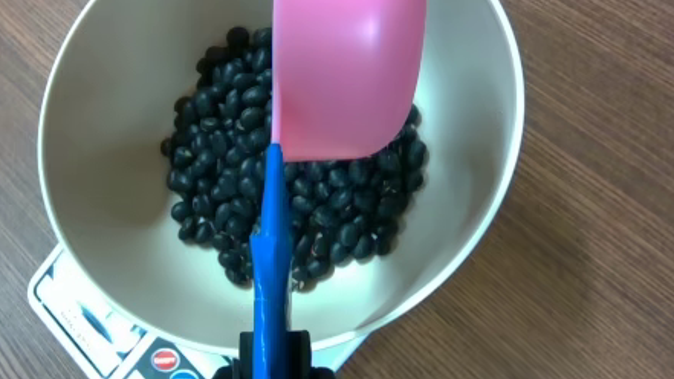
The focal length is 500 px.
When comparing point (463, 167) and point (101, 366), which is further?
point (101, 366)

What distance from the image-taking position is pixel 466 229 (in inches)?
6.26

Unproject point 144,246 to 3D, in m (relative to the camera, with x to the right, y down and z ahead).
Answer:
(-0.081, 0.024, 0.199)

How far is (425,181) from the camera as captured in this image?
0.698ft

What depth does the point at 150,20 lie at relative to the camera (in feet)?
0.678

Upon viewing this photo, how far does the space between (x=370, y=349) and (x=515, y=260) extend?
8.0 cm

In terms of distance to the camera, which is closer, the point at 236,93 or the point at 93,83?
the point at 93,83

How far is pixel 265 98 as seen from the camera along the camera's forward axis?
8.37 inches

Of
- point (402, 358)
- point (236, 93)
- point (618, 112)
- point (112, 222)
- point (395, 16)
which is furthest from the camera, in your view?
point (618, 112)

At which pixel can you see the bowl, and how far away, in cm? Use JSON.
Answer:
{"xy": [101, 152], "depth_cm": 19.8}

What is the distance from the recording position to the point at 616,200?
0.809 ft

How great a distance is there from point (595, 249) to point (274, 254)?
199 mm

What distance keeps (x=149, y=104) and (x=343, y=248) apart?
0.110 meters

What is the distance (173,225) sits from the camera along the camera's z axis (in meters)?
0.220

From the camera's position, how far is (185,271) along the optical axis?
0.668 feet

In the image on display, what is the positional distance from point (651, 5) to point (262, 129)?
0.208 m

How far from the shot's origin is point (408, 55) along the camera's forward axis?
4.77 inches

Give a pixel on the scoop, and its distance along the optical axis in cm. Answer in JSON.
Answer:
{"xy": [347, 43], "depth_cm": 11.6}

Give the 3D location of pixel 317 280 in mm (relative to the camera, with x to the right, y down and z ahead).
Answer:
(-9, 38, 208)
